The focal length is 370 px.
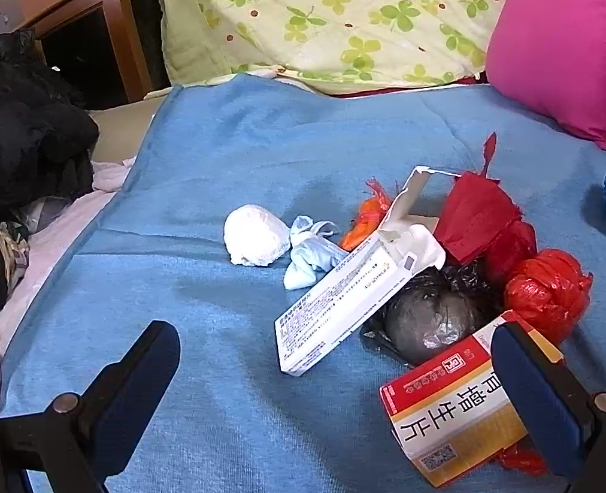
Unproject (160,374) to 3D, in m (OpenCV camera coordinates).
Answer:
(-0.041, 0.037, 0.096)

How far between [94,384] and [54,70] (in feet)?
3.40

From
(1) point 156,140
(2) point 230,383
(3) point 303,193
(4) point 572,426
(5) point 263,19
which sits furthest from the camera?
(5) point 263,19

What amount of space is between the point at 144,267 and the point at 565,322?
36.9 centimetres

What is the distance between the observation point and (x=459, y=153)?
1.354 ft

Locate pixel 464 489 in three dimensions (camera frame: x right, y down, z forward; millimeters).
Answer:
(80, 129, 147)

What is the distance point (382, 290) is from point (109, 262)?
321 mm

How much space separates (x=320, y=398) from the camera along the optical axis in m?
0.22

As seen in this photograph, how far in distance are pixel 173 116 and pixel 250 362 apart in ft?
1.77

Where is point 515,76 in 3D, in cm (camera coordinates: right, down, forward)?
(35.9, -28.5, 49.9)

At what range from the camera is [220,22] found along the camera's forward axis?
87.9cm

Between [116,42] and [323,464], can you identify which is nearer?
[323,464]

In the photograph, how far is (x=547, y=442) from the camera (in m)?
0.06

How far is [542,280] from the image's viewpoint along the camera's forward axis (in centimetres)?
17.6

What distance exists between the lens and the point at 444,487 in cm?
15.1

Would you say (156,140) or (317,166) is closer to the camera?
(317,166)

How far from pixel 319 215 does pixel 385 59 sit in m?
0.59

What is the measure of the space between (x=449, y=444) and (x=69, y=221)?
0.61 metres

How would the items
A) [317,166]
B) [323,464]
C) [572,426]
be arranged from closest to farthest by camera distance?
[572,426] → [323,464] → [317,166]

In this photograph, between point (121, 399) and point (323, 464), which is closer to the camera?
point (121, 399)

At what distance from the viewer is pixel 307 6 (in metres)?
0.80

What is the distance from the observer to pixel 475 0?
0.70 m

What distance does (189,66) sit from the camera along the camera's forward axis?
0.97 meters
